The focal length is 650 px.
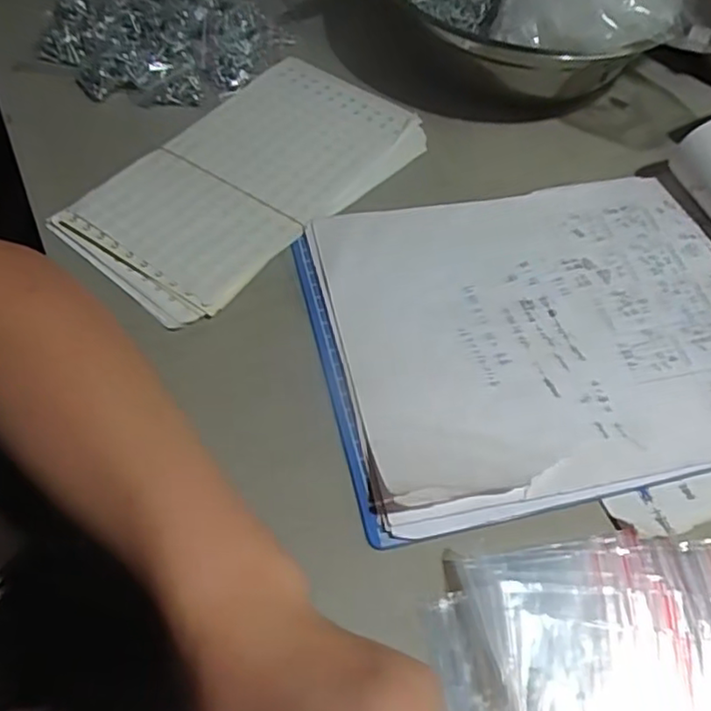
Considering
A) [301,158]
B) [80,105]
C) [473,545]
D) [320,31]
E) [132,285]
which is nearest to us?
[473,545]

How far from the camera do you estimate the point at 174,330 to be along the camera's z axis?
15.30 inches

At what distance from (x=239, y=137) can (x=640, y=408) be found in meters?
0.343

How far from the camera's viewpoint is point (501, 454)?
34.0 cm

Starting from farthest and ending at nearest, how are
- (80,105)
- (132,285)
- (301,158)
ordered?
(80,105)
(301,158)
(132,285)

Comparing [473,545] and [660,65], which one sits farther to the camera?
[660,65]

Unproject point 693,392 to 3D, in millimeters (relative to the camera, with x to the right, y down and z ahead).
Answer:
(190, 21, 367)

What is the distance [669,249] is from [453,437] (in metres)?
0.210

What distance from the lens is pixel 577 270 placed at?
1.389 ft

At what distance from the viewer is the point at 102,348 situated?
0.326 m

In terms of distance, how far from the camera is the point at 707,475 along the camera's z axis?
0.341m

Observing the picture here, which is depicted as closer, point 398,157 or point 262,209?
point 262,209

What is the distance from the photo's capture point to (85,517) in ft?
0.945

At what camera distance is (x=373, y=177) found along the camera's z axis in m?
0.469

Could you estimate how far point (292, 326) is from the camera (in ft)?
1.291

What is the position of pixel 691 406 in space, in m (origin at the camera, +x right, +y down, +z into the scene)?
(0.186, 0.028, 0.361)

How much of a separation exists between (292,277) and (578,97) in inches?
12.09

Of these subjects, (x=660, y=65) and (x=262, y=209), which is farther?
(x=660, y=65)

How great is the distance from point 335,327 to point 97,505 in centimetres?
17.3

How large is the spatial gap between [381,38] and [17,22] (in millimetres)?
336

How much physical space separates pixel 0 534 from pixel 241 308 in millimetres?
399

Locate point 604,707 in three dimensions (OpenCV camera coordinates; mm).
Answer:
(105, 149, 276)

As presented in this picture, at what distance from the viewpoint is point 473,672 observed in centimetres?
28.5
